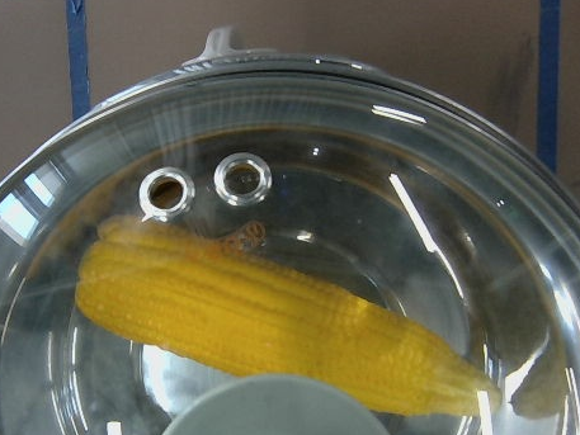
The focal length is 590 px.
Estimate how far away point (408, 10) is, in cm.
29.5
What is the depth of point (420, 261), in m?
0.259
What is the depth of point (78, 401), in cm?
26.6
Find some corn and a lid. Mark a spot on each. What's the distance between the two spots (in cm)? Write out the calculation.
Corn: pixel (251, 321), depth ≈ 22.5 cm
Lid: pixel (12, 351), depth ≈ 22.5 cm
Offset in the image plane ≈ 9.3 cm
Depth offset = 22.5 - 22.5 = 0.0 cm
Distance = sqrt(offset in the image plane^2 + depth offset^2) = sqrt(9.3^2 + 0.0^2) = 9.3 cm
